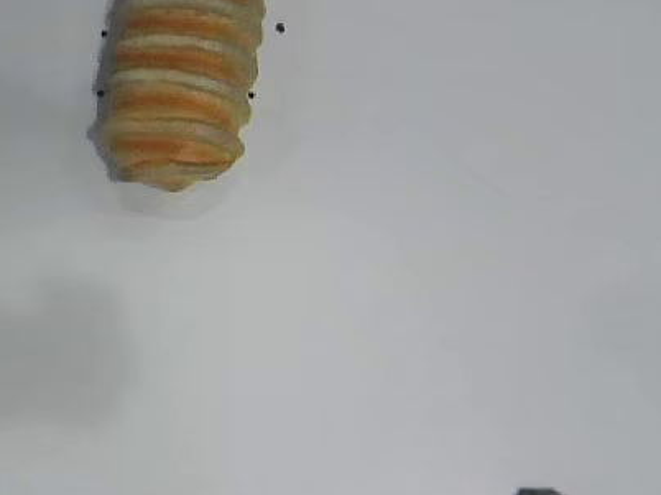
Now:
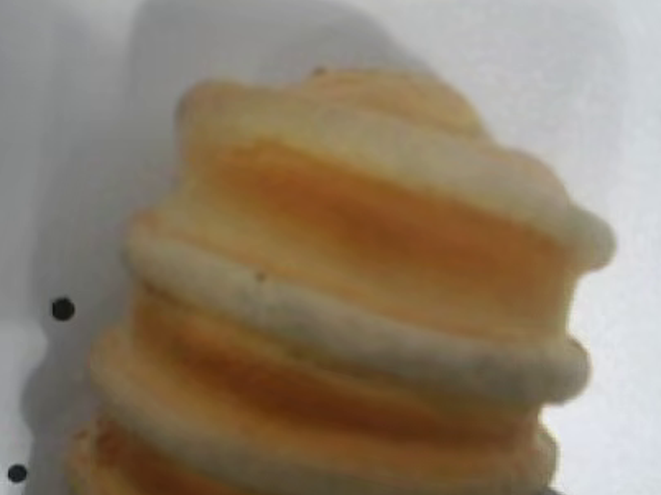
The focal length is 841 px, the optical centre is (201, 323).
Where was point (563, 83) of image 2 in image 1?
out of view
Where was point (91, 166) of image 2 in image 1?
out of view
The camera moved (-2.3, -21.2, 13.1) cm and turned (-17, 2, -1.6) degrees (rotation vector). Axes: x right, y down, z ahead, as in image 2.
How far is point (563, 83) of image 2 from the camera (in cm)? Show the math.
In image 1: out of view, so can't triangulate
Depth by eye ≈ 12.2 cm
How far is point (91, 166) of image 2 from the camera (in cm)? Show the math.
In image 1: out of view, so can't triangulate
Depth by eye ≈ 12.2 cm
